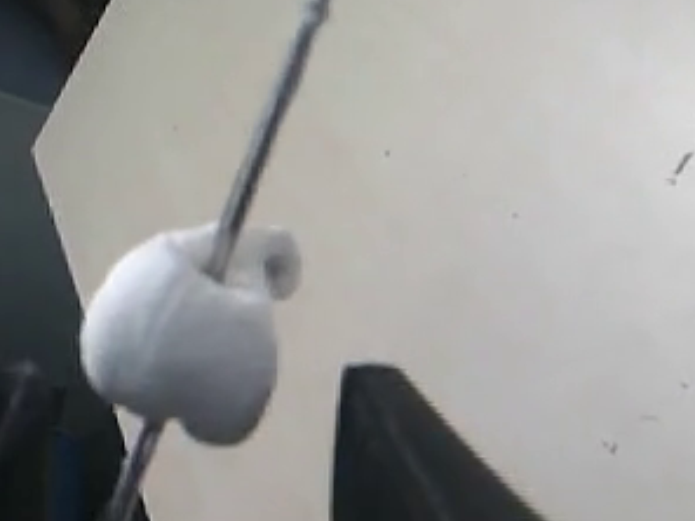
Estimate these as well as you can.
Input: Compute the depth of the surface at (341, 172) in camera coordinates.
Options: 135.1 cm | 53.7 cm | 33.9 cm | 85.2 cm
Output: 53.7 cm
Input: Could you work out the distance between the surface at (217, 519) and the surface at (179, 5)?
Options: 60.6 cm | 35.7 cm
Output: 35.7 cm
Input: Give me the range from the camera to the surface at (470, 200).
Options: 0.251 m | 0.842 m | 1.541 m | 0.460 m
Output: 0.460 m
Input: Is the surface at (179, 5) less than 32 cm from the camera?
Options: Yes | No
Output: No
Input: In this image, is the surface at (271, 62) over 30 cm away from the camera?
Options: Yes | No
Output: Yes
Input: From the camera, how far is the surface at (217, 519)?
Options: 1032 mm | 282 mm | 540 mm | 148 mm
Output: 540 mm
